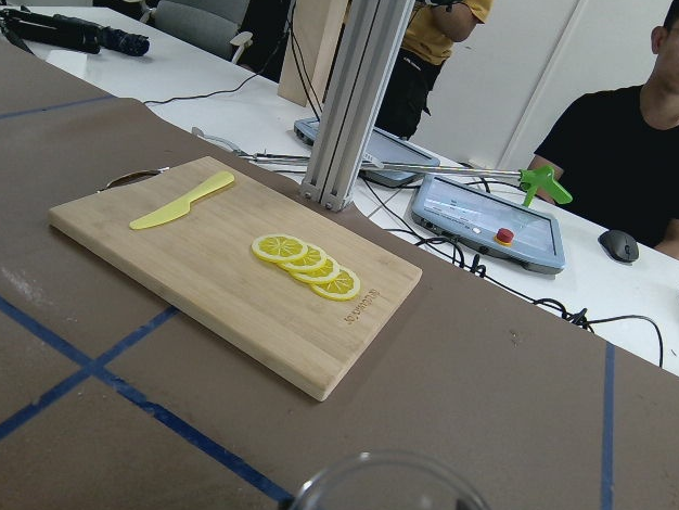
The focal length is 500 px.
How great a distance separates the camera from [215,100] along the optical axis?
1.192 meters

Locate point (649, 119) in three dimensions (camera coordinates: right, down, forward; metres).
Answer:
(0.817, -0.356, 1.319)

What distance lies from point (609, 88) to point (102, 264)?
2.283 m

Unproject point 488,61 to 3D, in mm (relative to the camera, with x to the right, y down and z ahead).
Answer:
(682, -887, 2292)

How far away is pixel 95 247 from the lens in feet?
1.567

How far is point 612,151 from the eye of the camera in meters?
1.366

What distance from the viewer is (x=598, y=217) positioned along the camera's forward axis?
4.682 ft

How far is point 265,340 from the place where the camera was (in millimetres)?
430

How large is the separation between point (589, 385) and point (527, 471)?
163 millimetres

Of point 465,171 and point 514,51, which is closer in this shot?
point 465,171

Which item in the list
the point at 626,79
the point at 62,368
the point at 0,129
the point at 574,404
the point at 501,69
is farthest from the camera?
the point at 501,69

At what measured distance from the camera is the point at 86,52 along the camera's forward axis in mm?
1209

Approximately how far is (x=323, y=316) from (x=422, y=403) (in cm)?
11.8

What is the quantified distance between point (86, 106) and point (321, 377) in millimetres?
581

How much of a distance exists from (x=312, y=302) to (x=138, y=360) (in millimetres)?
165

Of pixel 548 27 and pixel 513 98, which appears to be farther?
pixel 513 98

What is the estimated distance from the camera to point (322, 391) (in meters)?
0.407

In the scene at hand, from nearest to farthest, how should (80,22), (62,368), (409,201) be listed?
1. (62,368)
2. (409,201)
3. (80,22)

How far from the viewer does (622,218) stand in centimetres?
140.1

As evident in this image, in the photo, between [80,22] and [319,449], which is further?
[80,22]

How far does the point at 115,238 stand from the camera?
0.486 meters

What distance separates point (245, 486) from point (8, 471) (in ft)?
0.474

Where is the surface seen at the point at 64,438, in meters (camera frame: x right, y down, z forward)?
(-0.181, 0.121, 0.329)
